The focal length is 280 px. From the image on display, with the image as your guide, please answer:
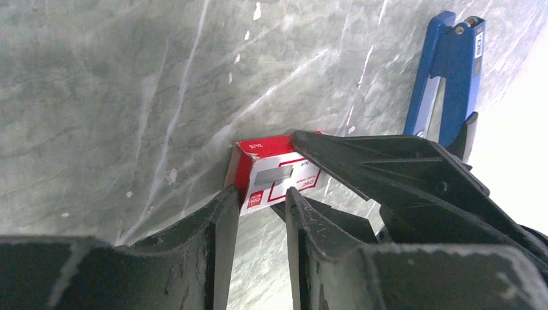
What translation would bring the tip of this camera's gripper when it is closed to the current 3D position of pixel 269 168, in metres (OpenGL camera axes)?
(0.004, 0.011, 0.001)

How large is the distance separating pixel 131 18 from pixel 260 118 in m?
0.076

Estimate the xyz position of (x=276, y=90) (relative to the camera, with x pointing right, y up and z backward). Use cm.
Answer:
(0.2, 3.5, -14.8)

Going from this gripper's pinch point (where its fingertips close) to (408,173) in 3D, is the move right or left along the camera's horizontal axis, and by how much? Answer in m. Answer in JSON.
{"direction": "right", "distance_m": 0.077}

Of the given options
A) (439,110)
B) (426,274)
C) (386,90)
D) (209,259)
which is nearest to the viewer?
(426,274)

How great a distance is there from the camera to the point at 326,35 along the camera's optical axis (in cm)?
15.6

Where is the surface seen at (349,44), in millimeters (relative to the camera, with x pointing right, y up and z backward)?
(47, 69, -172)

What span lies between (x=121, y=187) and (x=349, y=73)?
0.150 m

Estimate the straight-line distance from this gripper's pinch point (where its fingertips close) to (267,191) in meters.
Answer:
0.008

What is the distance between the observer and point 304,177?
173 millimetres

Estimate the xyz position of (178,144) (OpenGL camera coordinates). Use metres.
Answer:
(-0.042, 0.005, -0.125)

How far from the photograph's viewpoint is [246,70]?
0.131 m

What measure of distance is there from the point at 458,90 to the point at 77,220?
11.18 inches

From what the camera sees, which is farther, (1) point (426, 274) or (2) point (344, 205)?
(2) point (344, 205)

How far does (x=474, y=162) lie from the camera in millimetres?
710

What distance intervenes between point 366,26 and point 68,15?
0.157 meters

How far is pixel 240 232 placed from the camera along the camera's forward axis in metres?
0.185

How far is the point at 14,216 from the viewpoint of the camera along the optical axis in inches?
3.72

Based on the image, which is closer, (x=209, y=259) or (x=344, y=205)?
(x=209, y=259)

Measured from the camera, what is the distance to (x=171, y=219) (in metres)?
0.141

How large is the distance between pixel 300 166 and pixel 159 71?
3.64 inches

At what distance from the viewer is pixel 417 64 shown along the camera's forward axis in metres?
0.247

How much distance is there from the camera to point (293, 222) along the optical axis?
0.327ft

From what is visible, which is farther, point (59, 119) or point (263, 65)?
point (263, 65)

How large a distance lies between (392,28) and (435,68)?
8.0 cm

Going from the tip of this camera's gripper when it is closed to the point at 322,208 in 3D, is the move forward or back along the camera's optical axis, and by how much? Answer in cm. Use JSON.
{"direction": "forward", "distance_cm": 3.6}

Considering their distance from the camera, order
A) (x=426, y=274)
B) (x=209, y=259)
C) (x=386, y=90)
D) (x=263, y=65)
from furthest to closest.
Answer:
(x=386, y=90)
(x=263, y=65)
(x=209, y=259)
(x=426, y=274)
